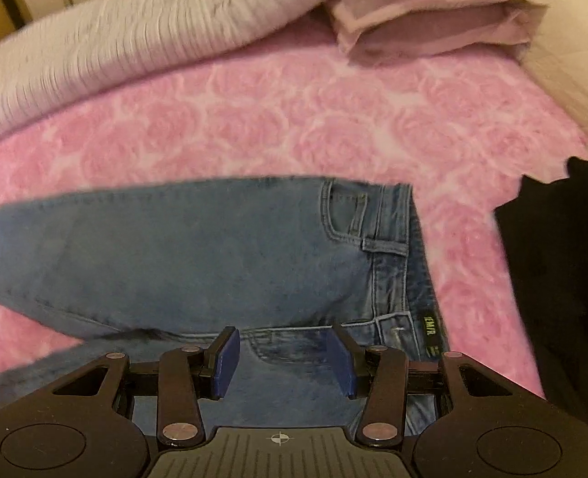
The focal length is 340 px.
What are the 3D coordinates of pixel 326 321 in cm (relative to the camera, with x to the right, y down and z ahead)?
(3.1, 7.9, 32.1)

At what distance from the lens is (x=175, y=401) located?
0.214 feet

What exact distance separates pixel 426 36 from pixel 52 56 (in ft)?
2.63

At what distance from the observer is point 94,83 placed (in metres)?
0.57

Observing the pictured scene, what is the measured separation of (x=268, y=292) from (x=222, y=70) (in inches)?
18.22

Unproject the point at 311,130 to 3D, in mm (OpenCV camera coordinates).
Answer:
(26, -162, 490)

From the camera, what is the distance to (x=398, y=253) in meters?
0.35

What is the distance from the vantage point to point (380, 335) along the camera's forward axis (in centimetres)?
31.0

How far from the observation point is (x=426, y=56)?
58.4cm

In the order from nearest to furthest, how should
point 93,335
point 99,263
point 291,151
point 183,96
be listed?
point 93,335
point 99,263
point 291,151
point 183,96

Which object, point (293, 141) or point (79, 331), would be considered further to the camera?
point (293, 141)

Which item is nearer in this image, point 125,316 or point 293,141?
point 125,316

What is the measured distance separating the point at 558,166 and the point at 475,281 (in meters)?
0.30

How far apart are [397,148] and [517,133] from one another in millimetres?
236

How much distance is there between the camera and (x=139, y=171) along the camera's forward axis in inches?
18.65

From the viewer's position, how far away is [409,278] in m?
0.35

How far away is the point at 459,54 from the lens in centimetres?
58.6

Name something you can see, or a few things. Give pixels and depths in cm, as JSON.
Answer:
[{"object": "dark woven label", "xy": [432, 331], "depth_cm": 31.3}, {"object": "black garment", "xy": [572, 278], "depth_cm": 28.8}]
